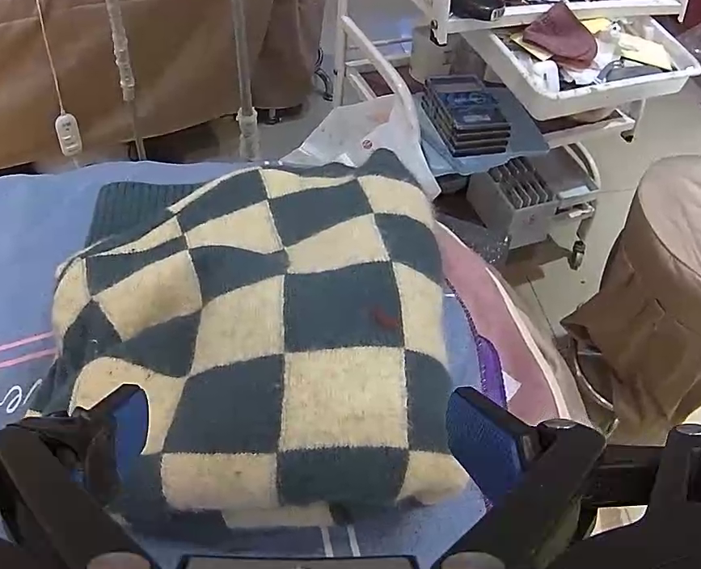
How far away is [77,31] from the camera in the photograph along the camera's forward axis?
0.984m

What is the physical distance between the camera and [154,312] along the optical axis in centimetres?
26.4

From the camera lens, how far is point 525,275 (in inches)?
47.12

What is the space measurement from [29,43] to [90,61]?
133 millimetres

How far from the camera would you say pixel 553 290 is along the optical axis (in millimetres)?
1189

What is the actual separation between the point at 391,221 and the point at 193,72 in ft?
3.359

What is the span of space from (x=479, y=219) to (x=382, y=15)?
111.9 cm

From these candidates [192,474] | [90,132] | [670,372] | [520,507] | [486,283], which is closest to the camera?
[520,507]

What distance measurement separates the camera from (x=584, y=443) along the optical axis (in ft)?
0.283

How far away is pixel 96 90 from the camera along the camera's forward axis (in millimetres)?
1105

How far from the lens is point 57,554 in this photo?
0.181 feet

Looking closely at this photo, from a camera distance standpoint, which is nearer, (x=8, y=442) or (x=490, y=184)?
(x=8, y=442)

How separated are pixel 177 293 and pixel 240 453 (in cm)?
8.7

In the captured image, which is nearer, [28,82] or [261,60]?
[28,82]

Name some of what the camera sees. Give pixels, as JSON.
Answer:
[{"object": "checkered garment", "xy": [282, 332]}]

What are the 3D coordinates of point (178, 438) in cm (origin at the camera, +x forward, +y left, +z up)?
(22.5, 6.7, -6.1)

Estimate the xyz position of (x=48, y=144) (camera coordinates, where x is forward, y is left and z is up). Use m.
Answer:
(1.159, 0.649, 0.299)

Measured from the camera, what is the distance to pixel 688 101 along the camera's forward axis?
5.804ft
